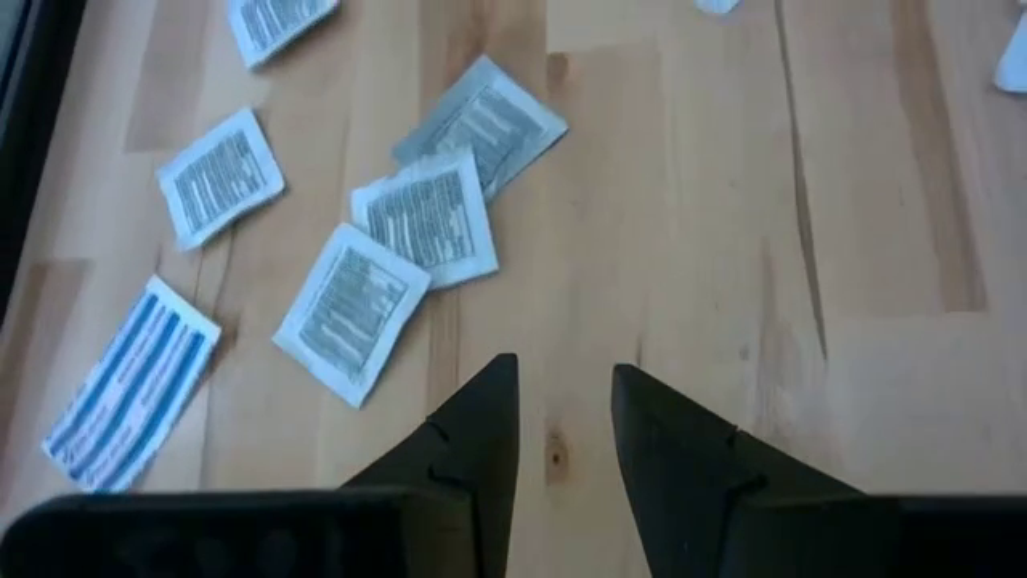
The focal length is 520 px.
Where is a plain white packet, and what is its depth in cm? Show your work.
Position in the image: (365, 288)
Edges: (314, 376), (386, 249)
Apparent size = sqrt((386 - 314)^2 + (376 - 249)^2) = 146 px
Real size ≈ 5.6 cm
Distance from the camera = focal length * real size / apparent size = 520 * 5.6 / 146 = 19.9 cm
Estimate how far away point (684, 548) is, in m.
0.072
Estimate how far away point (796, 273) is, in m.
0.164
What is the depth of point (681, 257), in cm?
17.5
